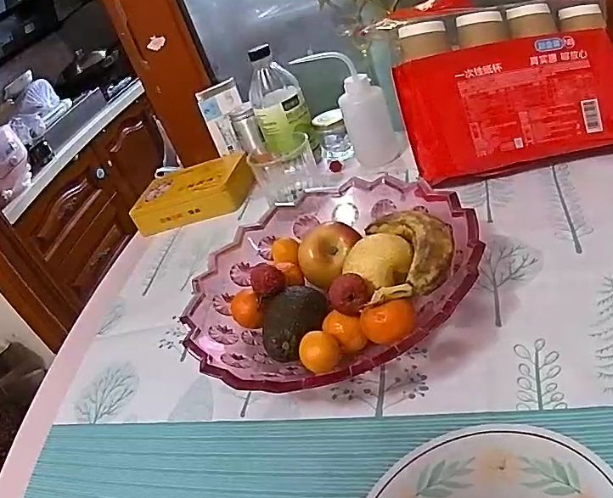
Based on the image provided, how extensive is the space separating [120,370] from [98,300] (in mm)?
188

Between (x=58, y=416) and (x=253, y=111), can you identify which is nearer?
(x=58, y=416)

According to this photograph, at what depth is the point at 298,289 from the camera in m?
0.47

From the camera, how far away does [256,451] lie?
16.14 inches

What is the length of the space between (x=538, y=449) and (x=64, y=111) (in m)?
1.83

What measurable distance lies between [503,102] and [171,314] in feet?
1.51

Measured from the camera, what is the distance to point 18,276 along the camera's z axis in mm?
1292

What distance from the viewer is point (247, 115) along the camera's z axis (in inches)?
30.47

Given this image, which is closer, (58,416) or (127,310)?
(58,416)

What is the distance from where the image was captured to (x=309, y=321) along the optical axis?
44.2 cm

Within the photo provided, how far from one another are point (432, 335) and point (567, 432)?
0.15m

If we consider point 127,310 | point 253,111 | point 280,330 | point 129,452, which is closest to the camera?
point 280,330

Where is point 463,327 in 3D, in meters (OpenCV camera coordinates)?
(0.136, 0.067, 0.435)

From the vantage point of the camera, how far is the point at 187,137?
92.5 centimetres

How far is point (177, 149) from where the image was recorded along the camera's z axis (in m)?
0.96

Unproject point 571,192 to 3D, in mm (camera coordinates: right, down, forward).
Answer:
(295, -79, 541)

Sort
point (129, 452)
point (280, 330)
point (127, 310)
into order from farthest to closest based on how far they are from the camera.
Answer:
point (127, 310) > point (129, 452) > point (280, 330)

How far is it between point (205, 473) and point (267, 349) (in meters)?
0.12

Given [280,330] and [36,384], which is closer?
[280,330]

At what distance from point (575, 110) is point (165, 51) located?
628mm

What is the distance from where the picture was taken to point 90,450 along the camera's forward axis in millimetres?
491

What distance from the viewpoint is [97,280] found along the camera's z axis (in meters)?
1.66

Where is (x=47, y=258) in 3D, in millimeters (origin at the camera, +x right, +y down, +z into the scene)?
(-804, -23, 1481)
